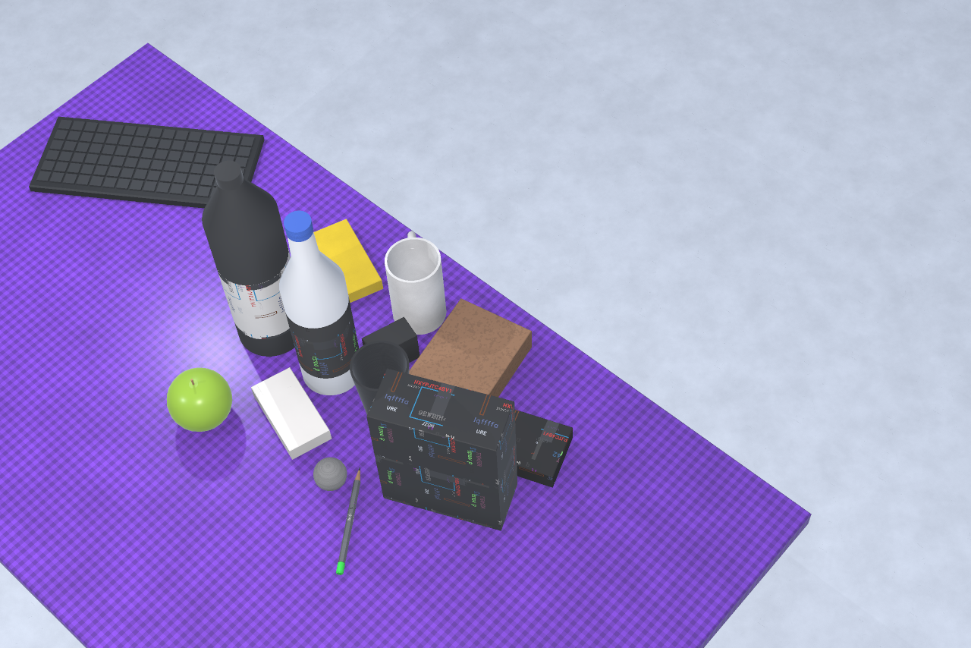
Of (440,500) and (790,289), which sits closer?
(440,500)

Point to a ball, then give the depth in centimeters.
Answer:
[330, 473], 166.1 centimeters

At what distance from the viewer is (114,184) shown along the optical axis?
1.945m

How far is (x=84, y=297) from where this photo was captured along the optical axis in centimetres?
186.1

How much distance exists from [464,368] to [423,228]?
3.173 feet

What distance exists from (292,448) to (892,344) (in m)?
1.234

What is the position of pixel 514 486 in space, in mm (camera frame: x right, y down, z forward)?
(34, 191, 1670)

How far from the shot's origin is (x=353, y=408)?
175.3 centimetres

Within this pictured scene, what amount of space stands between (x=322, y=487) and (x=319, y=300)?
22.9cm

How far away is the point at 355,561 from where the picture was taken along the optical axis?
1.639 m

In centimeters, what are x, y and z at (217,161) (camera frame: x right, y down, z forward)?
(-37.0, -22.4, 196.2)

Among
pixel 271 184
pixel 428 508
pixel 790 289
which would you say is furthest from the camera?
pixel 790 289

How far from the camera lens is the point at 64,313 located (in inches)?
72.76

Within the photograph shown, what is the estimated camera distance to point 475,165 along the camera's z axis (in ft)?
9.018

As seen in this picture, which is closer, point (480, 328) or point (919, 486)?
point (480, 328)

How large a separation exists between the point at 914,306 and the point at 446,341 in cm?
112.1

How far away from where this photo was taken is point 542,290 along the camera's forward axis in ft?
8.456

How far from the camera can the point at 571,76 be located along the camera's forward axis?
287.0 cm
